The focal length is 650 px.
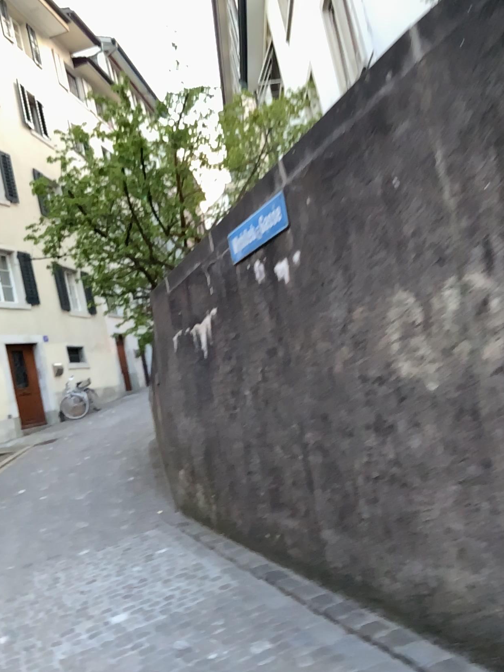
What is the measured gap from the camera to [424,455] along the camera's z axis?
8.78 ft

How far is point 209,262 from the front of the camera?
471 centimetres

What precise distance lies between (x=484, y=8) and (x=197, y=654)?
2984mm

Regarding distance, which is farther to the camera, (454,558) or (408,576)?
(408,576)

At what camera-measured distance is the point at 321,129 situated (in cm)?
319

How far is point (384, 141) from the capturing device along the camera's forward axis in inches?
108

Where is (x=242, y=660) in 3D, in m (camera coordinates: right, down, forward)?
(-0.04, 1.47, 2.96)

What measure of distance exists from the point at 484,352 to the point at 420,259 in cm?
48

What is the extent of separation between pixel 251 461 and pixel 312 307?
4.48 ft

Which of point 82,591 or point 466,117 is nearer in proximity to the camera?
point 466,117

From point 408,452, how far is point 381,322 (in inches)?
22.5

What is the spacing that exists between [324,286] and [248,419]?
1355 mm

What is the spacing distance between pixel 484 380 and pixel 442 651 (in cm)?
114

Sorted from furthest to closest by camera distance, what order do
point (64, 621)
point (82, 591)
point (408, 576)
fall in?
point (82, 591) → point (64, 621) → point (408, 576)

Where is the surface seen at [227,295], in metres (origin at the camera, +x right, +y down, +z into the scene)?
(-0.17, -0.29, 4.56)

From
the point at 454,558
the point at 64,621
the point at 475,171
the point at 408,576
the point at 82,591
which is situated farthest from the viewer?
the point at 82,591

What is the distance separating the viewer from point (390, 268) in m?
2.79

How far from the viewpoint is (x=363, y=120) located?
9.39 feet

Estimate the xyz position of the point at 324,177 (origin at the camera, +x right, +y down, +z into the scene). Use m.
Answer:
(0.36, -0.78, 3.18)

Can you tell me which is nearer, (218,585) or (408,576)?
(408,576)

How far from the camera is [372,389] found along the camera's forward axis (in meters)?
2.99

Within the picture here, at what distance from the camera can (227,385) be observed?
4.63 meters

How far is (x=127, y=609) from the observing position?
395 centimetres
